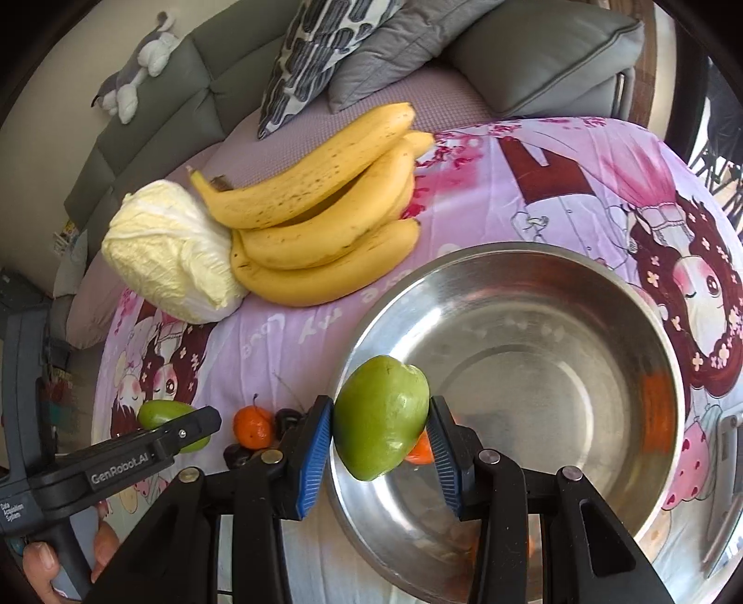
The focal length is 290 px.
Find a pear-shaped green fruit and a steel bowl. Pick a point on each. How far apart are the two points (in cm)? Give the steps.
Pear-shaped green fruit: pixel (380, 411), depth ≈ 10.5 cm
Steel bowl: pixel (543, 353), depth ≈ 16.9 cm
Difference in the image plane ≈ 11.2 cm
Depth difference = 16.9 − 10.5 = 6.4 cm
Straight-line distance = √(difference in the image plane² + depth difference²) = √(11.2² + 6.4²) = 12.9 cm
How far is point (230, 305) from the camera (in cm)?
26.4
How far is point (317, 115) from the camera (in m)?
0.391
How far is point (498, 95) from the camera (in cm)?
25.9
